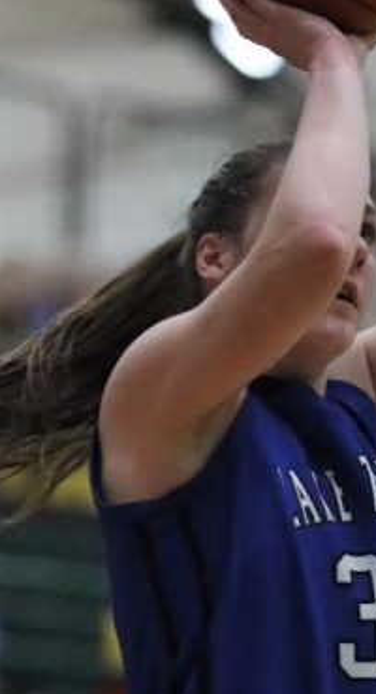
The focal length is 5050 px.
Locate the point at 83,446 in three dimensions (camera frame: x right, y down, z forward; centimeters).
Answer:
(-13, 13, 636)

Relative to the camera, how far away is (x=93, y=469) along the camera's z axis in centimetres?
592

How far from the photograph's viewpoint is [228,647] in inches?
226

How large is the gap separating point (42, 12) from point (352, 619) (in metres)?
27.1

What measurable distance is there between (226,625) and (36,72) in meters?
28.6

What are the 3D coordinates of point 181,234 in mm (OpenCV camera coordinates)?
(-8, -139, 6237)

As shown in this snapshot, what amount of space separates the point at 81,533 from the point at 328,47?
49.6 ft

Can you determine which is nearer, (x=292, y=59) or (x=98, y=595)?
(x=292, y=59)

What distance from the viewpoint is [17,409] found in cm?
628

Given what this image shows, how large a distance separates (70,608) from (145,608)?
14.2 metres

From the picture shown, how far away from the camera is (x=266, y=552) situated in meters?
5.76

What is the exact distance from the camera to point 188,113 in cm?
2803

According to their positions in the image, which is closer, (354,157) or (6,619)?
(354,157)

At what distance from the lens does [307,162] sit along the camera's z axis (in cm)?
553

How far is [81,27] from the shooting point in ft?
107

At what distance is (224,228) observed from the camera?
6.00m

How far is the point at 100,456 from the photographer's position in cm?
589

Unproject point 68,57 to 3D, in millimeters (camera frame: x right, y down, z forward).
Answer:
(-805, -1953, 34179)

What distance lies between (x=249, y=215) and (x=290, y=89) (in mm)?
22324

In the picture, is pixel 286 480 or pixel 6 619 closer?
pixel 286 480

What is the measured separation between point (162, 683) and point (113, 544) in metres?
0.18
